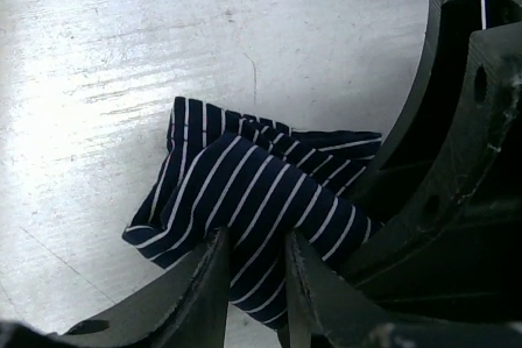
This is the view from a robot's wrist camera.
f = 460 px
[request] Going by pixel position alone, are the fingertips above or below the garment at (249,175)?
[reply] below
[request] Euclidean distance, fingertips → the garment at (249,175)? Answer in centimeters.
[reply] 2.0 cm
